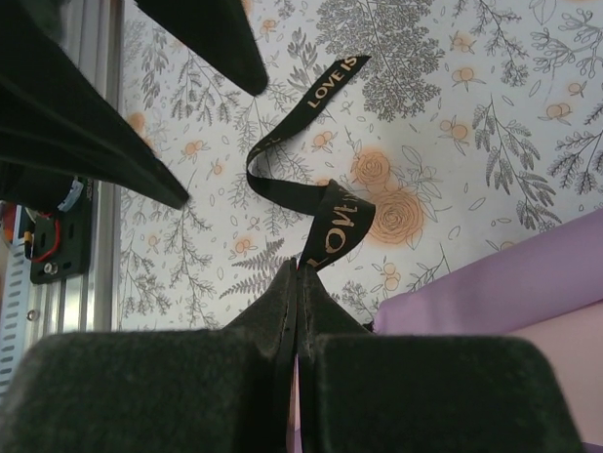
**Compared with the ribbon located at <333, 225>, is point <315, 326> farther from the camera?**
no

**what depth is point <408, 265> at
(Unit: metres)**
approx. 0.264 metres

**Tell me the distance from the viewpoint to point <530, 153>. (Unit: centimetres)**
approx. 25.3 centimetres

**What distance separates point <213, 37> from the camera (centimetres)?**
approx. 17.6 centimetres

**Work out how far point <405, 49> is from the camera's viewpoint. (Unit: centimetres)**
approx. 30.9 centimetres

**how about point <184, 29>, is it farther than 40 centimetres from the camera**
no

